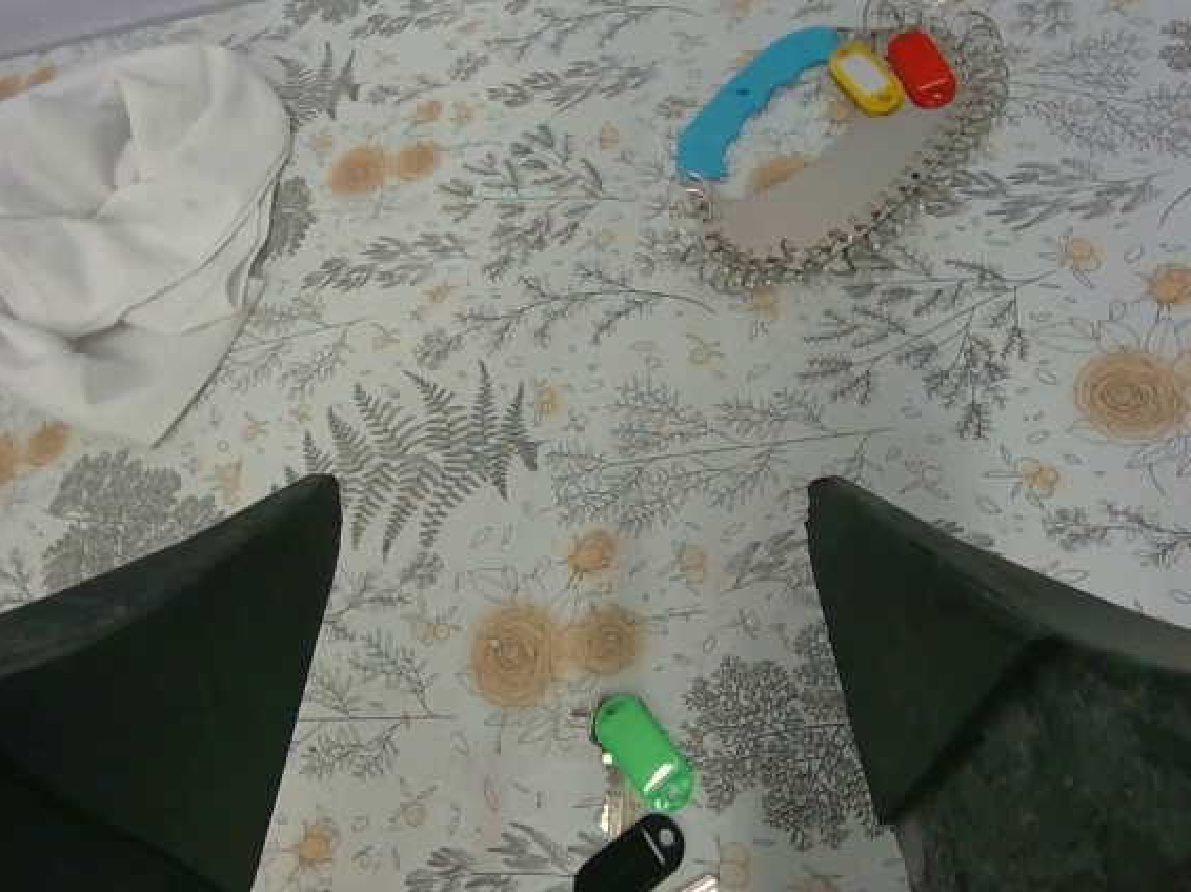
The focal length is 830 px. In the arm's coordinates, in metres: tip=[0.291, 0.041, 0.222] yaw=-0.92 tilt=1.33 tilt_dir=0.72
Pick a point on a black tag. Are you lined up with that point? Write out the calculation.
Black tag: pixel (632, 857)
Where the gripper would land, going straight down: (730, 662)
Offset right in the picture ≈ -0.043 m
Offset up in the picture ≈ -0.070 m
Picture right, in the arm's axes = (cos(yaw), sin(yaw)) = (cos(-0.92), sin(-0.92)) = (0.606, -0.796)
Picture up, in the arm's axes = (-sin(yaw), cos(yaw)) = (0.796, 0.606)
Move = offset right × picture right + offset up × picture up = -0.043 × (0.606, -0.796) + (-0.070) × (0.796, 0.606) = (-0.082, -0.008) m
Target = tip + move = (0.291, 0.041) + (-0.082, -0.008) = (0.209, 0.033) m
Length of the move = √((-0.082)² + (-0.008)²) = 0.082 m
Lined up (within 0.02 m)? 0.082 ≥ 0.02, so no
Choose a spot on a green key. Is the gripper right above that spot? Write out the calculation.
Green key: pixel (642, 749)
Where the gripper would land, going straight down: (730, 662)
Offset right in the picture ≈ -0.037 m
Offset up in the picture ≈ -0.032 m
Picture right, in the arm's axes = (cos(yaw), sin(yaw)) = (cos(-0.92), sin(-0.92)) = (0.606, -0.796)
Picture up, in the arm's axes = (-sin(yaw), cos(yaw)) = (0.796, 0.606)
Move = offset right × picture right + offset up × picture up = -0.037 × (0.606, -0.796) + (-0.032) × (0.796, 0.606) = (-0.048, 0.010) m
Target = tip + move = (0.291, 0.041) + (-0.048, 0.010) = (0.243, 0.051) m
Length of the move = √((-0.048)² + 0.010²) = 0.049 m
Lined up (within 0.02 m)? 0.049 ≥ 0.02, so no
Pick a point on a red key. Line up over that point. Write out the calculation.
Red key: pixel (924, 66)
Where the gripper would land, going straight down: (730, 662)
Offset right in the picture ≈ 0.124 m
Offset up in the picture ≈ 0.282 m
Picture right, in the arm's axes = (cos(yaw), sin(yaw)) = (cos(-0.92), sin(-0.92)) = (0.606, -0.796)
Picture up, in the arm's axes = (-sin(yaw), cos(yaw)) = (0.796, 0.606)
Move = offset right × picture right + offset up × picture up = 0.124 × (0.606, -0.796) + 0.282 × (0.796, 0.606) = (0.300, 0.072) m
Target = tip + move = (0.291, 0.041) + (0.300, 0.072) = (0.591, 0.113) m
Length of the move = √(0.300² + 0.072²) = 0.309 m
Lined up to begin with (within 0.02 m)? 0.309 ≥ 0.02, so no
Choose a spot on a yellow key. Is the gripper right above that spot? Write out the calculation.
Yellow key: pixel (863, 76)
Where the gripper would land, going straight down: (730, 662)
Offset right in the picture ≈ 0.095 m
Offset up in the picture ≈ 0.286 m
Picture right, in the arm's axes = (cos(yaw), sin(yaw)) = (cos(-0.92), sin(-0.92)) = (0.606, -0.796)
Picture up, in the arm's axes = (-sin(yaw), cos(yaw)) = (0.796, 0.606)
Move = offset right × picture right + offset up × picture up = 0.095 × (0.606, -0.796) + 0.286 × (0.796, 0.606) = (0.285, 0.098) m
Target = tip + move = (0.291, 0.041) + (0.285, 0.098) = (0.576, 0.139) m
Length of the move = √(0.285² + 0.098²) = 0.301 m
Lined up (within 0.02 m)? 0.301 ≥ 0.02, so no
